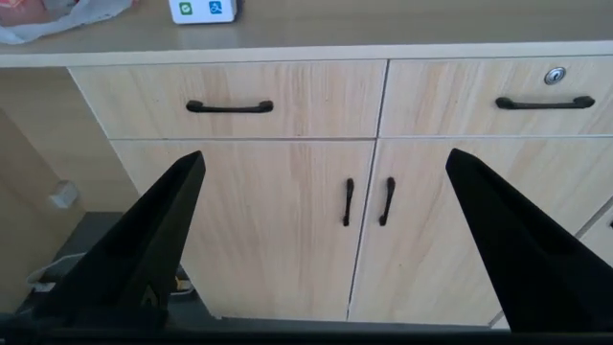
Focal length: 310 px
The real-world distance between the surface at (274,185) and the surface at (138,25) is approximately 0.348 m.
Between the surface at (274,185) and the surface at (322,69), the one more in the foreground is the surface at (322,69).
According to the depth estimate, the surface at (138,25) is 0.486 m from the camera.
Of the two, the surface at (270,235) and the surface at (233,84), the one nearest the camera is the surface at (233,84).
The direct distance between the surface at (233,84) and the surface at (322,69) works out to 0.131 m.
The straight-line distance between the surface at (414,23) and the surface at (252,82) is 0.255 m.
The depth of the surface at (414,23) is 0.463 m.
